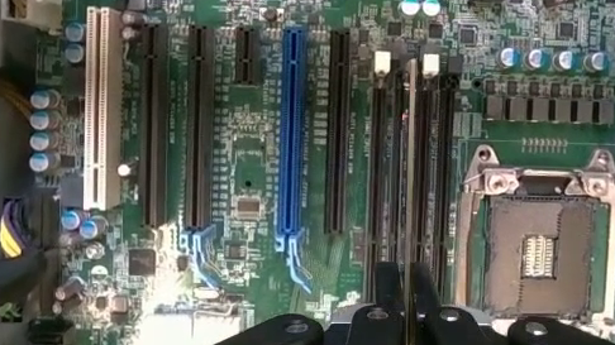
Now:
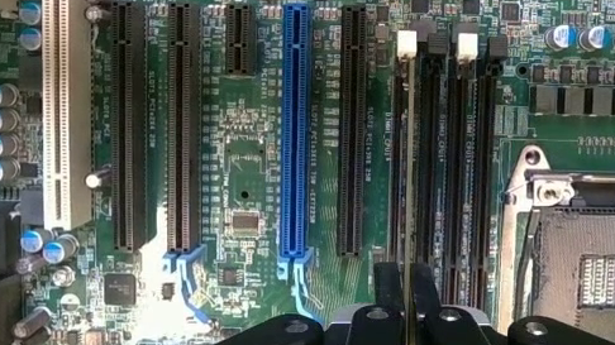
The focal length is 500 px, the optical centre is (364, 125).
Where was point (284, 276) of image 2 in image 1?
[280, 249]
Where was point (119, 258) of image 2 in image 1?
[142, 235]
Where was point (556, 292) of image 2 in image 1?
[503, 266]
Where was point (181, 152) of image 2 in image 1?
[197, 147]
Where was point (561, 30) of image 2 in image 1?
[506, 52]
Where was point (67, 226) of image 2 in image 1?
[102, 207]
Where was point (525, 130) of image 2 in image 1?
[479, 133]
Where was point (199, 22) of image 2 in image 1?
[213, 40]
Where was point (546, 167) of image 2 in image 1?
[495, 162]
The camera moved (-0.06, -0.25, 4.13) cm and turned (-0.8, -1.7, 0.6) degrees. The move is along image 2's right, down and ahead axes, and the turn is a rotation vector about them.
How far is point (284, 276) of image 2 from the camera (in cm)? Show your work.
Match in image 1: (280, 249)
Lens distortion: small
With the camera's turn undone = (280, 249) rotated by (0.8, 1.7, -0.6) degrees = (297, 242)
Shift in y = 242 - 276 = -34 px
Pixels from centre = 242 - 125 = 117 px
Depth = (focal length × move down - pixels from centre × move ahead) / shift = (500 × (-0.25) - 117 × 4.13) / (-34) = (-125 - 483.21) / (-34) = -608.21 / (-34) = 17.9 cm
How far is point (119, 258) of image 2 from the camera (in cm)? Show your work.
Match in image 1: (142, 235)
Lens distortion: small
With the camera's turn undone = (142, 235) rotated by (0.8, 1.7, -0.6) degrees = (161, 229)
Shift in x = 161 - 119 = 42 px
Pixels from centre = 161 - 364 = -203 px
Depth = (focal length × move right - pixels from centre × move ahead) / shift = (500 × (-0.06) - (-203) × 4.13) / 42 = (-30 - (-838.39)) / 42 = 808.39 / 42 = 19.2 cm
